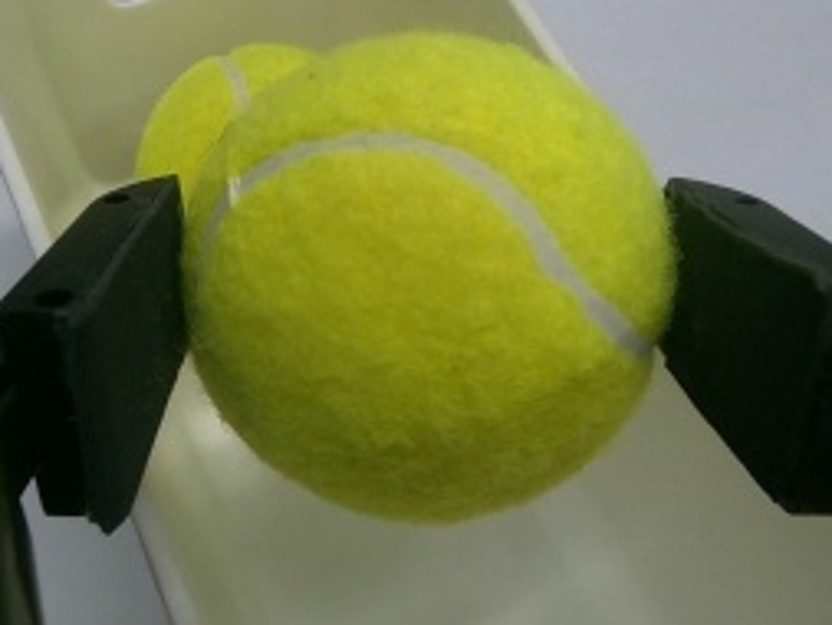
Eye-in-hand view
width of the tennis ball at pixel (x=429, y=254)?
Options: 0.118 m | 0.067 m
0.067 m
